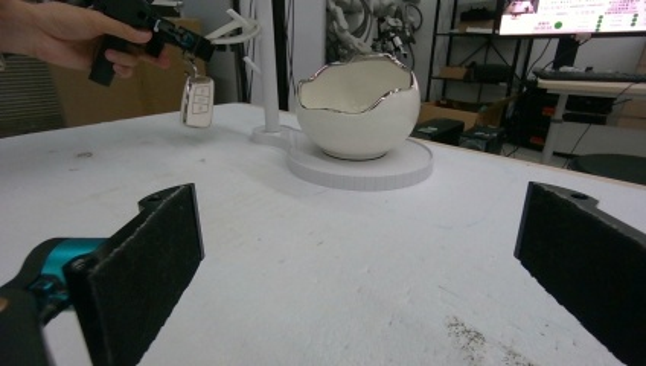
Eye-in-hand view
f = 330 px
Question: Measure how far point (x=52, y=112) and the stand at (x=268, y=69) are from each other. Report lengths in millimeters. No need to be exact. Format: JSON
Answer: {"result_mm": 3010}

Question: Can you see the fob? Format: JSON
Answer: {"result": true}

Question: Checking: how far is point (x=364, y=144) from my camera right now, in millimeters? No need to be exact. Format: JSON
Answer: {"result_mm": 327}

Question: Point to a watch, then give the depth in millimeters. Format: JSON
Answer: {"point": null, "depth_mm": null}

